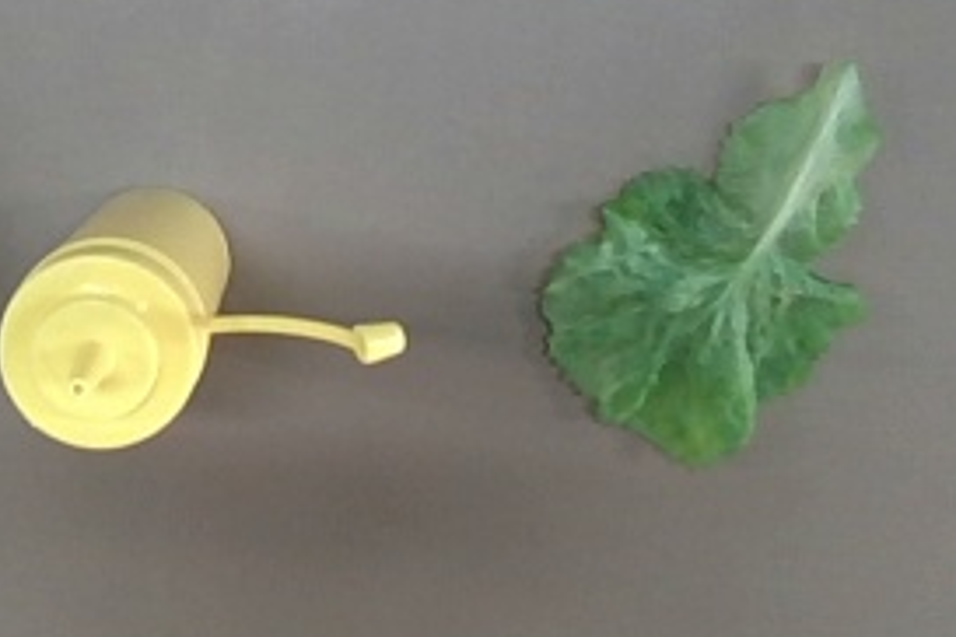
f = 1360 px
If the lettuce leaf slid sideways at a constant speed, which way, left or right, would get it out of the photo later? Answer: left
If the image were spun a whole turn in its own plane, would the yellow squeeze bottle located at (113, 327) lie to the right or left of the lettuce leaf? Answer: left
